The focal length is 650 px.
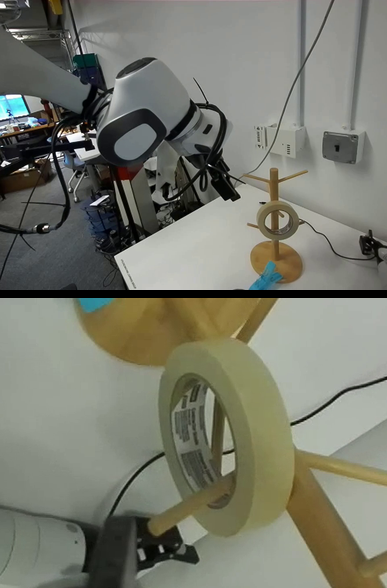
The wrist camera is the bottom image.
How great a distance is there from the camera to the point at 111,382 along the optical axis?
585 mm

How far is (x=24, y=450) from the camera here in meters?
0.605

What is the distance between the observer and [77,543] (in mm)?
650

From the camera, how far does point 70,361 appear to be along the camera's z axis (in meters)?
0.554

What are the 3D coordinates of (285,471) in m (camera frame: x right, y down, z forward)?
(0.048, 0.015, 0.337)

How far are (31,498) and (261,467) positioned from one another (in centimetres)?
38.0

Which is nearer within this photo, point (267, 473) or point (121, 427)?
point (267, 473)

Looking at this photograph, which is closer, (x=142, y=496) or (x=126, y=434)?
(x=126, y=434)

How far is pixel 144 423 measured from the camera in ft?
2.077

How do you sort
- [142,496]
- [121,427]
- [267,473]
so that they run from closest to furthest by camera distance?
[267,473]
[121,427]
[142,496]

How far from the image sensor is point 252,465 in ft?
1.087

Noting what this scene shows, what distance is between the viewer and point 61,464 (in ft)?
2.078

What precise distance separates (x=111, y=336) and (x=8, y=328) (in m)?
0.082

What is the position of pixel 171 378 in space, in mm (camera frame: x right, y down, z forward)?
(-13, -39, 393)

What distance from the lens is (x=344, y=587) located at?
0.319 metres

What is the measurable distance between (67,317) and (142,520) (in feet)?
0.848

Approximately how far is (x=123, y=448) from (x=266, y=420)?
33.3 cm

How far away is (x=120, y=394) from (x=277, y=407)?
0.289 metres

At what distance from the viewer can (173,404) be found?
40.2cm

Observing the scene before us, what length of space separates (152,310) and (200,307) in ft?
0.191

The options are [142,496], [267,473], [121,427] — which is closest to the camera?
[267,473]

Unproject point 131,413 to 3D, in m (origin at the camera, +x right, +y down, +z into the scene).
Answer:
(-0.060, -0.028, 0.618)
